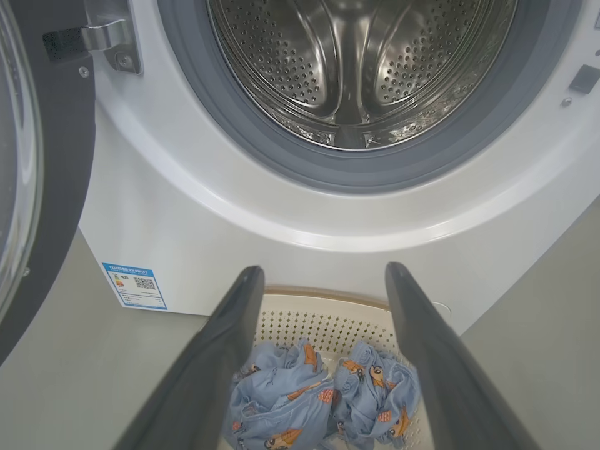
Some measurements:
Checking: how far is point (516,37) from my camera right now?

23.7 centimetres

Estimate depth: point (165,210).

35.3 centimetres

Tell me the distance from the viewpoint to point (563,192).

29.7 centimetres

